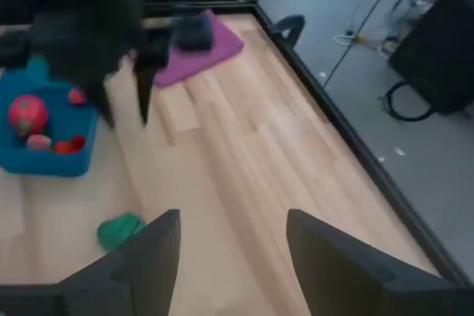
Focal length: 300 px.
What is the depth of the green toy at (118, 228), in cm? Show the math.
Actual size ~ 5.5 cm
Opposite edges: (98, 243), (137, 214)
Size in pixels = sqrt((137 - 98)**2 + (243 - 214)**2) = 49 px
Depth = focal length * actual size / size in pixels = 300 * 5.5 / 49 = 33.7 cm
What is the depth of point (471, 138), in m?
2.029
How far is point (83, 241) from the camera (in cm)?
36.8
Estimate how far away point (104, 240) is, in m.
0.340
